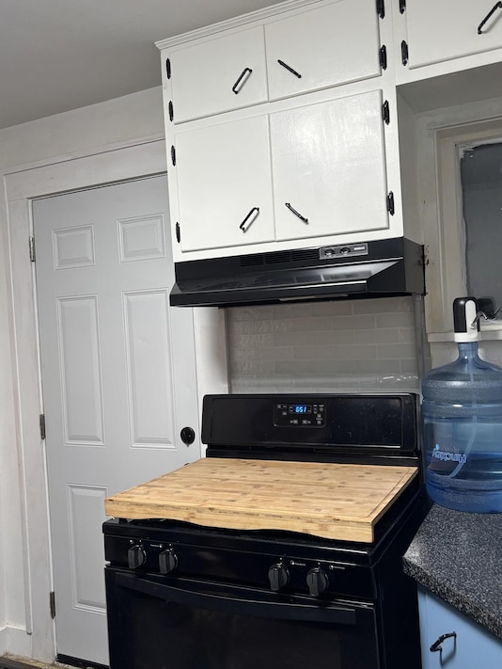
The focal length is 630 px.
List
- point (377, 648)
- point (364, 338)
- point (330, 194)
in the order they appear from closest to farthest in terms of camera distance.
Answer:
point (377, 648), point (330, 194), point (364, 338)

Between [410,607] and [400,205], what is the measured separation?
3.36ft

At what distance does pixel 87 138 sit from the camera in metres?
2.58

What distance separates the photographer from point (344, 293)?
1.67 m

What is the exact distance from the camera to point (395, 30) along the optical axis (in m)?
1.67

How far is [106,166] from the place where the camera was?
2536 mm

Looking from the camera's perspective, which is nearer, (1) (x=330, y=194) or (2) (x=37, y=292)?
(1) (x=330, y=194)

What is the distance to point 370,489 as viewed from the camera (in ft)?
5.26

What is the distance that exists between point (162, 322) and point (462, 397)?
1.22 m

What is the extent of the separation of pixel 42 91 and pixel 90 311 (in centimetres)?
89

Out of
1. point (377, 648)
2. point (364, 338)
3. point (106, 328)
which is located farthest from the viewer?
point (106, 328)

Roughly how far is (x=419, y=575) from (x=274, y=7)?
1563 mm

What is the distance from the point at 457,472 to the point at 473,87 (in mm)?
1076

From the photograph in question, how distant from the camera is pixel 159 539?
5.27 feet

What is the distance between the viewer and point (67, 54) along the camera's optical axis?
2.06 meters

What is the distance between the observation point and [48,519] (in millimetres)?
2745

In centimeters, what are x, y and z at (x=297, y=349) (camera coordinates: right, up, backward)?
(16, -5, -219)

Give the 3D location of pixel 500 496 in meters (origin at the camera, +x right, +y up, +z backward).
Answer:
(0.65, -0.42, -1.65)

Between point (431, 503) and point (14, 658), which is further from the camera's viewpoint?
point (14, 658)

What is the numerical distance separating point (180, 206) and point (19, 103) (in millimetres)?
1003

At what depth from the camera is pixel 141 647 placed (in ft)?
5.43

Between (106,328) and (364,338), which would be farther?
(106,328)

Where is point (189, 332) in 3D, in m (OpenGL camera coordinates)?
(-0.24, 0.01, -2.42)
